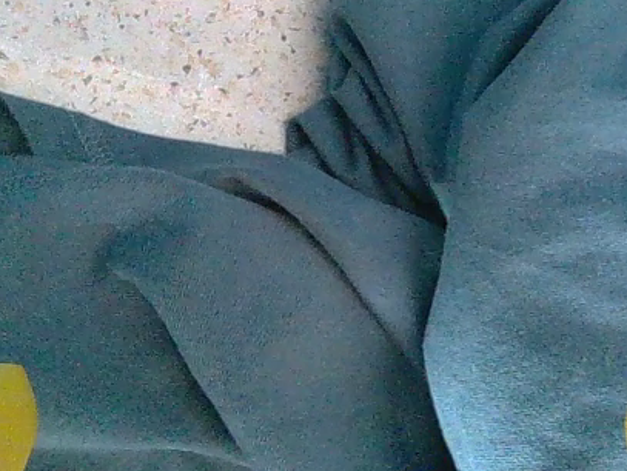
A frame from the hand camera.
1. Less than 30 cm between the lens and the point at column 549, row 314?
Yes.
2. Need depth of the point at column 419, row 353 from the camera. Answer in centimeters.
18.2 cm.
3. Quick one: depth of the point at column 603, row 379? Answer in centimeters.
14.9 cm.
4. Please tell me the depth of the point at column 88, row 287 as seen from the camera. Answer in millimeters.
160 mm.
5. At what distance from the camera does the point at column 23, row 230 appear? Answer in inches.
6.1 in.
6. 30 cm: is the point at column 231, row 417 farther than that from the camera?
No.
